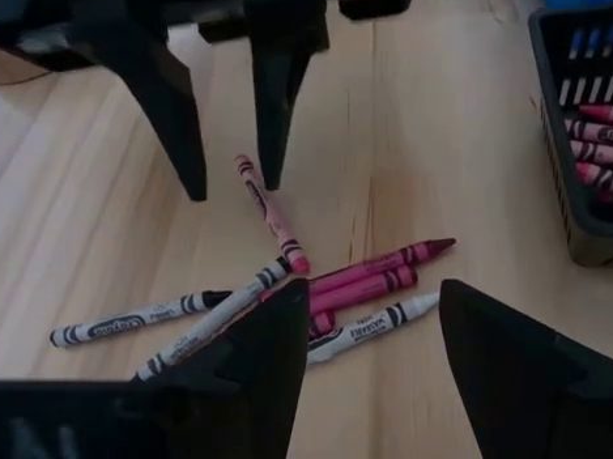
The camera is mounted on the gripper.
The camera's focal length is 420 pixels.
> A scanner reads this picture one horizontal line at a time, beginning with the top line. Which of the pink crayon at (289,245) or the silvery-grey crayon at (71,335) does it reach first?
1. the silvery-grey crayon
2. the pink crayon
2. the pink crayon
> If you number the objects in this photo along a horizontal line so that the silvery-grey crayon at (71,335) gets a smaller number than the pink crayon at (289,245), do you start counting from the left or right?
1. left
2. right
1. left
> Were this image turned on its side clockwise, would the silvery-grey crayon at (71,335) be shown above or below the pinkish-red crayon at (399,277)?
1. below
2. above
2. above
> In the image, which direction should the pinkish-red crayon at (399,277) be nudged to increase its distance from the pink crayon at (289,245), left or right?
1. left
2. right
2. right
